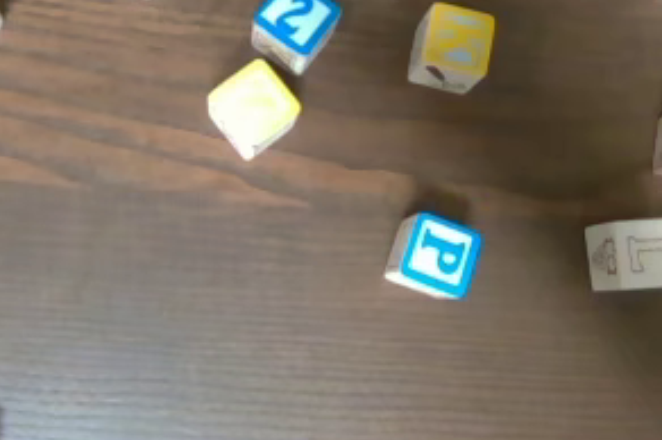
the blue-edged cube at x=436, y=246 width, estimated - 3.5cm.
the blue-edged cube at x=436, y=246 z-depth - 31.7cm.
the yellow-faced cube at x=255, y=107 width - 3.5cm.
